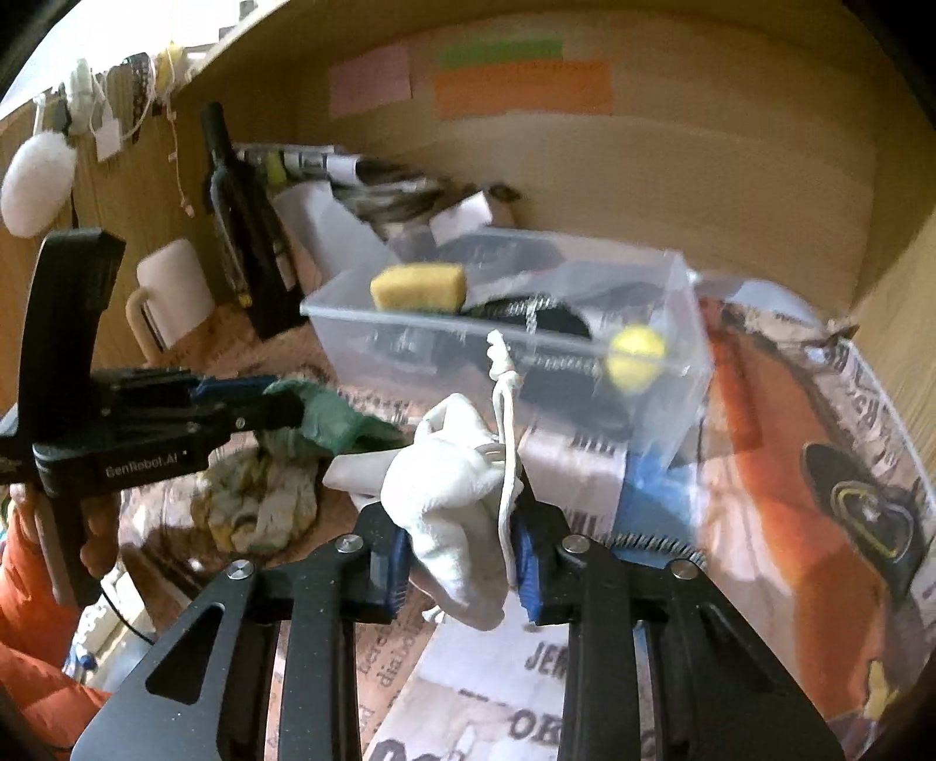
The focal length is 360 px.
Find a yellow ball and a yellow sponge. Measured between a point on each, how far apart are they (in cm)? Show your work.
Yellow ball: at (634, 354), depth ≈ 15.5 cm
Yellow sponge: at (417, 286), depth ≈ 23.9 cm
Difference across the image ≈ 12.2 cm
Depth difference = 23.9 - 15.5 = 8.4 cm
Distance = √(difference across the image² + depth difference²) = √(12.2² + 8.4²) = 14.8 cm
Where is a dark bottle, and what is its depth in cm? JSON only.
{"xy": [239, 222], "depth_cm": 29.7}
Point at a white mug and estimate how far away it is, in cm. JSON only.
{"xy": [169, 292], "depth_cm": 29.8}
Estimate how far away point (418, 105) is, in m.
0.342
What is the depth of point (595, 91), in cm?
25.1
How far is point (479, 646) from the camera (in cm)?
12.3
